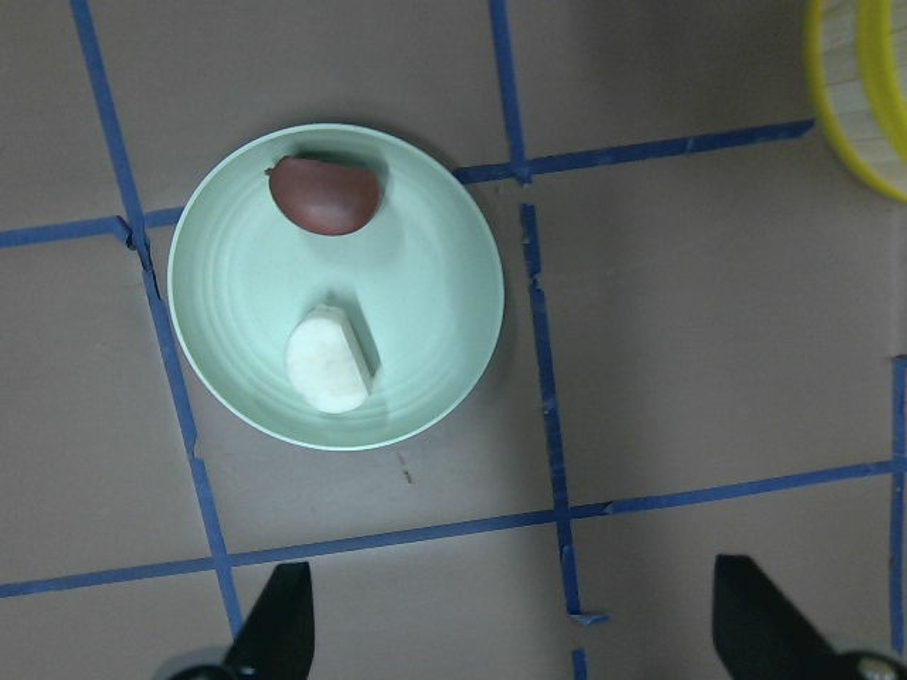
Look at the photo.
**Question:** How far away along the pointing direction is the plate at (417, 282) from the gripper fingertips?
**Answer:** approximately 26.4 centimeters

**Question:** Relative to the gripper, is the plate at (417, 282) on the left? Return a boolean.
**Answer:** true

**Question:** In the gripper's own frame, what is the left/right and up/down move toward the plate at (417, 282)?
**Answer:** left by 4.0 centimeters, then up by 6.6 centimeters

